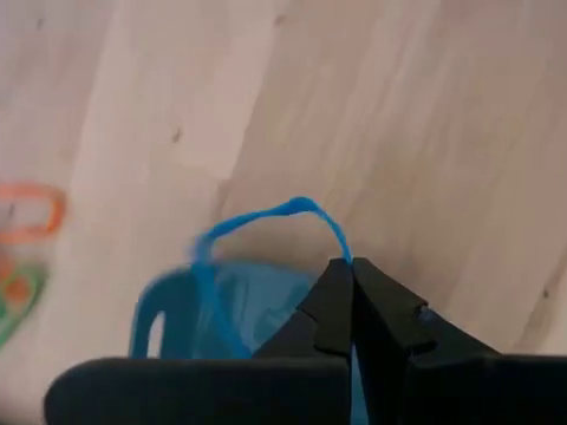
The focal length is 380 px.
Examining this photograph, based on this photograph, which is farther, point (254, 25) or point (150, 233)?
point (150, 233)

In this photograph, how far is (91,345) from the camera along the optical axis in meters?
0.252

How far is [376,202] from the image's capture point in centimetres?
21.1

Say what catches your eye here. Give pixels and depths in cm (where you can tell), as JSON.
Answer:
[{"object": "basket", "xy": [208, 313], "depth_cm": 22.6}, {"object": "blue rubber band", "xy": [273, 218]}]

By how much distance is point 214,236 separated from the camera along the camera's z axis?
9.01 inches

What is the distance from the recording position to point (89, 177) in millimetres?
235

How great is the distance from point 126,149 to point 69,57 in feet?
0.198

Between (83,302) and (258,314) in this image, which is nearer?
(258,314)

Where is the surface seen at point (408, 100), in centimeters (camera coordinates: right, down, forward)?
(6.7, -6.0, 20.1)

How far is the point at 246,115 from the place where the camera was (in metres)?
0.216

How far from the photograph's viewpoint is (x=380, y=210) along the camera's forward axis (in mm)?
211

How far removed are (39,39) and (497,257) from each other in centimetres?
28.8

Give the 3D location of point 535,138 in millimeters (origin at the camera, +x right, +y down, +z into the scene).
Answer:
(134, -39, 193)

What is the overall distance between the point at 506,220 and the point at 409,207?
0.054m

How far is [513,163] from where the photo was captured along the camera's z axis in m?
0.197

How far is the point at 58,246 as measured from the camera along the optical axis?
0.245m

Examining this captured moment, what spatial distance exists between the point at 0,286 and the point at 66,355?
6.0 centimetres

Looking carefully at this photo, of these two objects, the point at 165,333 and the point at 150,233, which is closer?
the point at 165,333
